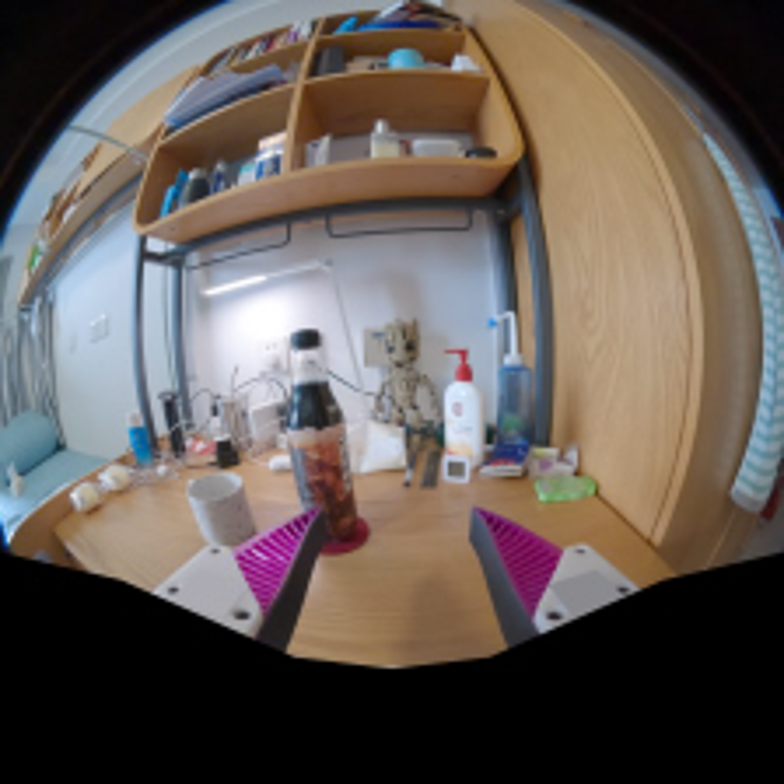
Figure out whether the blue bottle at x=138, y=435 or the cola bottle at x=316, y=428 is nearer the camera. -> In this photo, of the cola bottle at x=316, y=428 and the blue bottle at x=138, y=435, the one closer to the camera is the cola bottle.
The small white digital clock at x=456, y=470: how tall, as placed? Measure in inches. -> As it sits, the small white digital clock at x=456, y=470 is 1.3 inches tall.
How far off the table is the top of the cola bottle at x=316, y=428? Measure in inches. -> The top of the cola bottle at x=316, y=428 is 9.2 inches above the table.
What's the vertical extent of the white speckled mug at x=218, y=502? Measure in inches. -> As it sits, the white speckled mug at x=218, y=502 is 2.8 inches tall.
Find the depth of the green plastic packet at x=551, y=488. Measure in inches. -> Relative to the camera, the green plastic packet at x=551, y=488 sits at a depth of 14.8 inches.
